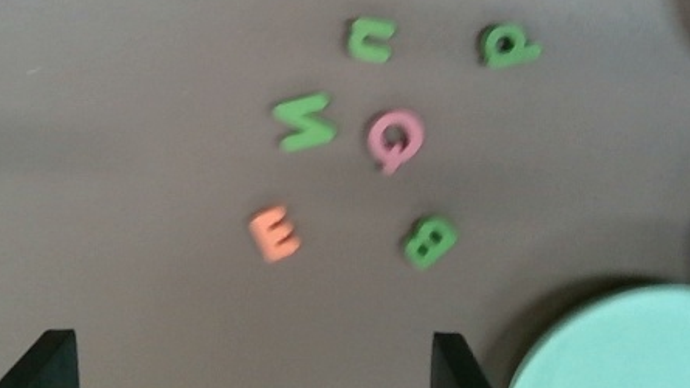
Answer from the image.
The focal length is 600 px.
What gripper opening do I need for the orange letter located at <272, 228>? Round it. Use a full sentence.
The orange letter located at <272, 228> is roughly 1 inch across.
